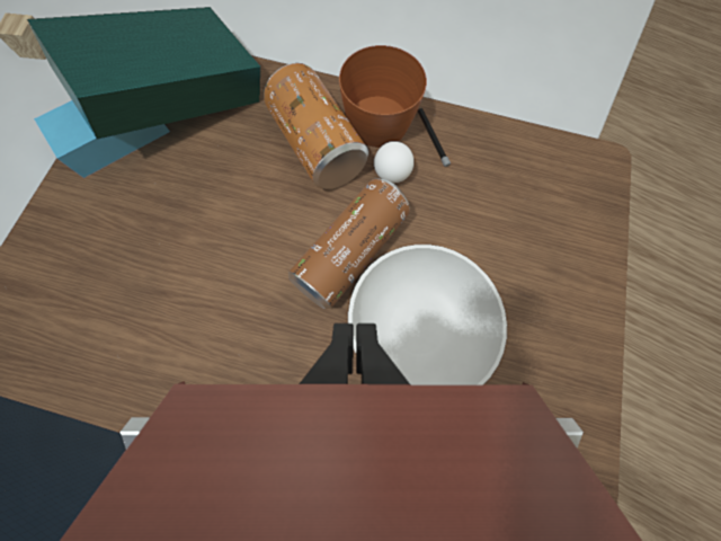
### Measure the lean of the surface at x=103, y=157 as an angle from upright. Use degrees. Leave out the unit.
0

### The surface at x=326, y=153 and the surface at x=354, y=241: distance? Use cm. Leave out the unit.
9.0

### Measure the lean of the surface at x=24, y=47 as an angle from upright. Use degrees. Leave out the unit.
0

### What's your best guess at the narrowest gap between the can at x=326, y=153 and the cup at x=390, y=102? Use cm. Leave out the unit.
0.5

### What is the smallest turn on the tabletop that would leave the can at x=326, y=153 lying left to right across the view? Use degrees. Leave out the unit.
60

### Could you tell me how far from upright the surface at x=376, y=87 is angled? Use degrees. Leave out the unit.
10

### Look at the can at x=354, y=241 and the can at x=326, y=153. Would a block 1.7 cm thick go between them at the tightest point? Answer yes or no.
yes

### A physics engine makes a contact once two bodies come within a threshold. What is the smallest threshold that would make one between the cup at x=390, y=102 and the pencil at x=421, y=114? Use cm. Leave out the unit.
1.3

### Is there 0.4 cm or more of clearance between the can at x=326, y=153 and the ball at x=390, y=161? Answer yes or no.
yes

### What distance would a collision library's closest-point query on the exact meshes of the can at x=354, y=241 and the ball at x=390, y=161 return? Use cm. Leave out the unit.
1.6

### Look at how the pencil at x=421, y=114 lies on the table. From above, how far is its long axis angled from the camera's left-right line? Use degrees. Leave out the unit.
70

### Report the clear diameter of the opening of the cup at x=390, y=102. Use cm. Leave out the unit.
8.9

